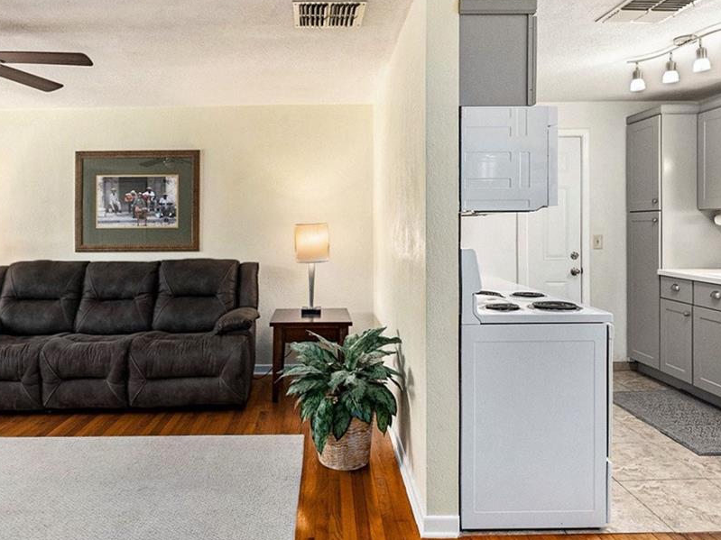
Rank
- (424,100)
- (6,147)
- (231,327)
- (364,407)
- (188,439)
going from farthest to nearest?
1. (6,147)
2. (231,327)
3. (188,439)
4. (364,407)
5. (424,100)

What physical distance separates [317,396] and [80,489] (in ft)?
4.11

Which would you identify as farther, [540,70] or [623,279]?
[623,279]

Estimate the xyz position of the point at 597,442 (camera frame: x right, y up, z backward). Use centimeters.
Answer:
(98, -71, -261)

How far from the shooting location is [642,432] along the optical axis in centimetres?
390

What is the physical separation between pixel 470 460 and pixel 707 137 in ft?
11.8

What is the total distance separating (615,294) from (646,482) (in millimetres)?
2618

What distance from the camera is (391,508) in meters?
2.80

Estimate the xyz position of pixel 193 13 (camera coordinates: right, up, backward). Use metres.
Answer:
(-0.84, 1.29, -2.85)

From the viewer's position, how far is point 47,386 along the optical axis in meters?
4.09

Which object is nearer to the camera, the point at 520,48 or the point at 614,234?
the point at 520,48

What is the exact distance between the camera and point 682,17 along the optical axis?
3143 millimetres

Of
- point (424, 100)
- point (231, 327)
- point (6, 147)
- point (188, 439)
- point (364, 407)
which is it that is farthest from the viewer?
point (6, 147)

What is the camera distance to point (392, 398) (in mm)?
3072

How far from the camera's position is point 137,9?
2.78 m

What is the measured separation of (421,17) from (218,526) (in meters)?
2.34

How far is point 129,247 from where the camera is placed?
523 cm

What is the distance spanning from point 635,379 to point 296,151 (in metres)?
3.47

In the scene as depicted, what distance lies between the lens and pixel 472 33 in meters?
2.55

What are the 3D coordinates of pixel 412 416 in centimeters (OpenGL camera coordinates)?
(23, -68, -287)

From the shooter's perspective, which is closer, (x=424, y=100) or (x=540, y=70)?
(x=424, y=100)

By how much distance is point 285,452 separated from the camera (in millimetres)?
3454

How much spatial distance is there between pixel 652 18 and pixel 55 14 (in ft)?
9.99
